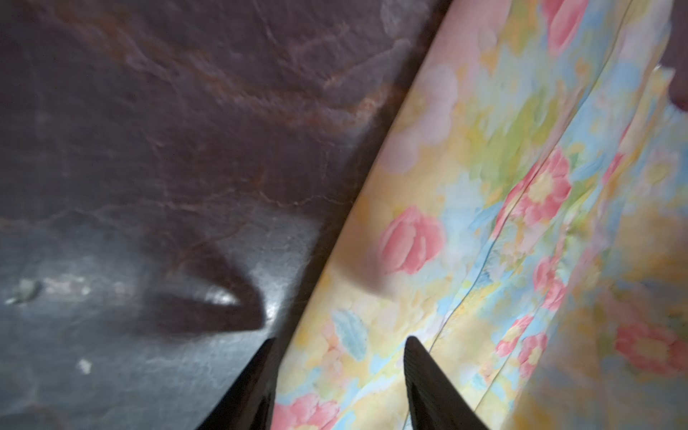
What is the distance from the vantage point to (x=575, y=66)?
0.115 meters

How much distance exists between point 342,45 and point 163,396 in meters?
0.137

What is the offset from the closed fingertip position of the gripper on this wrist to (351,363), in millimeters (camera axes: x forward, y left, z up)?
(15, -4, -14)

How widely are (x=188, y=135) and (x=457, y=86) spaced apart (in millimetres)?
94

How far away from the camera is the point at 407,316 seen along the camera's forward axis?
0.118m

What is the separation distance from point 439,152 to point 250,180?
0.072 m

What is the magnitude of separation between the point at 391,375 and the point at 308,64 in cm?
14.7

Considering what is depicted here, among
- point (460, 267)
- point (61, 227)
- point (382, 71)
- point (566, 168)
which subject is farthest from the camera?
point (566, 168)

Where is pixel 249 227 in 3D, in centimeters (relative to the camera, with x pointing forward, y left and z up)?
(8.6, 3.3, -0.5)

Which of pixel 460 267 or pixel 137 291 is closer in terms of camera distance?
pixel 137 291

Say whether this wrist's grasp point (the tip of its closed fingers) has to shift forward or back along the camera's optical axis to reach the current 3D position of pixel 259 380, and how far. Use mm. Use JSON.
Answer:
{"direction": "back", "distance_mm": 21}

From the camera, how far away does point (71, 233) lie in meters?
0.064

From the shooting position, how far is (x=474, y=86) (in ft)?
0.307

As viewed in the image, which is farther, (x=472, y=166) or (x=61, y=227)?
(x=472, y=166)

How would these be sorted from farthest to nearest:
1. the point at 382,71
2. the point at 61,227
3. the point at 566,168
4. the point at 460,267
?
the point at 566,168 > the point at 460,267 > the point at 382,71 > the point at 61,227

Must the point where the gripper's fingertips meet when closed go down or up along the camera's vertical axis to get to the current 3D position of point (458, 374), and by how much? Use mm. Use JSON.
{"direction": "down", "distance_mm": 61}

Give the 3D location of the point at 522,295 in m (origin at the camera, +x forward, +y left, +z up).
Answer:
(0.181, -0.136, -0.058)

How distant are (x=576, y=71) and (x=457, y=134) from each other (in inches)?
3.04

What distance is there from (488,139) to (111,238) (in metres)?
0.138

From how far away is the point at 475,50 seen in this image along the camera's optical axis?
90mm

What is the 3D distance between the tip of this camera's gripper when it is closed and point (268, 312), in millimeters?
33

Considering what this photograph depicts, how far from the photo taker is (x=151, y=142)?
0.216 ft

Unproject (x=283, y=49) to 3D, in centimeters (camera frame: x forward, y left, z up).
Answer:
(7.4, 1.8, 4.6)

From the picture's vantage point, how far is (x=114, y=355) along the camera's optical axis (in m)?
0.079

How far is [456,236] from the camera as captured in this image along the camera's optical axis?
0.378 ft

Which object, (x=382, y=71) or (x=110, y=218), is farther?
(x=382, y=71)

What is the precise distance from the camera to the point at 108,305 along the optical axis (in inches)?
2.90
